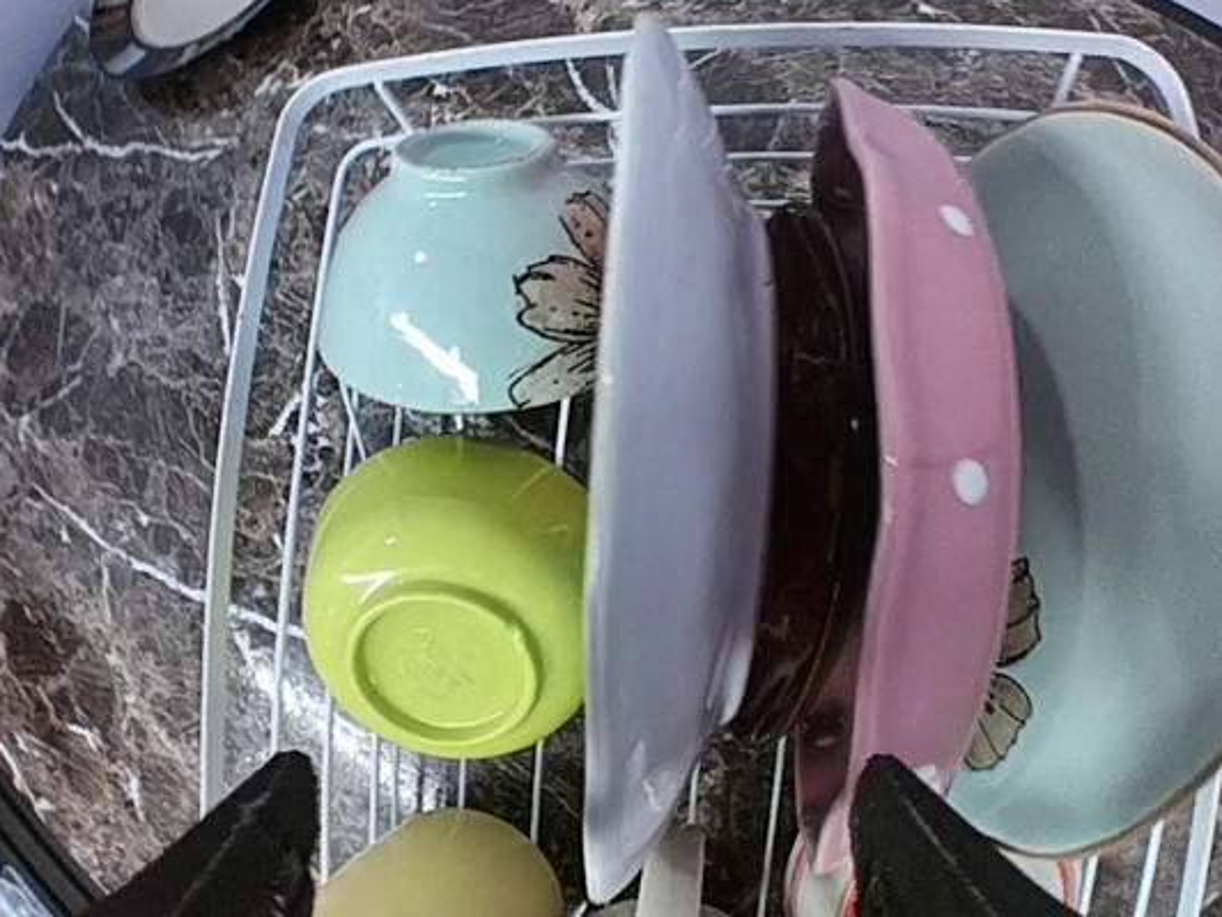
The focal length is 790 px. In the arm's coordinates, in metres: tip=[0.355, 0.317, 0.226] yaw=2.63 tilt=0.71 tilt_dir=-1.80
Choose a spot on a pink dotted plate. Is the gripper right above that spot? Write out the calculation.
Pink dotted plate: pixel (903, 695)
Spot straight below the gripper: (604, 782)
Error right in the image: about 0.045 m
Error up in the image: about 0.010 m
Image right, in the arm's axes = (cos(yaw), sin(yaw)) = (cos(2.63), sin(2.63)) = (-0.872, 0.490)
Image up, in the arm's axes = (-sin(yaw), cos(yaw)) = (-0.490, -0.872)
Move = error right * image right + error up * image up = 0.045 * (-0.872, 0.490) + 0.010 * (-0.490, -0.872) = (-0.044, 0.013) m
Goal = tip + move = (0.355, 0.317) + (-0.044, 0.013) = (0.311, 0.330) m
Length of the move = sqrt((-0.044)^2 + 0.013^2) = 0.046 m
Lined up (within 0.02 m)? 0.046 >= 0.02, so no
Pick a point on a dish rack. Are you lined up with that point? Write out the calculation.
Dish rack: pixel (295, 430)
Spot straight below the gripper: (604, 782)
Error right in the image: about -0.195 m
Error up in the image: about 0.099 m
Image right, in the arm's axes = (cos(yaw), sin(yaw)) = (cos(2.63), sin(2.63)) = (-0.872, 0.490)
Image up, in the arm's axes = (-sin(yaw), cos(yaw)) = (-0.490, -0.872)
Move = error right * image right + error up * image up = -0.195 * (-0.872, 0.490) + 0.099 * (-0.490, -0.872) = (0.122, -0.182) m
Goal = tip + move = (0.355, 0.317) + (0.122, -0.182) = (0.477, 0.135) m
Length of the move = sqrt(0.122^2 + (-0.182)^2) = 0.219 m
Lined up (within 0.02 m)? 0.219 >= 0.02, so no
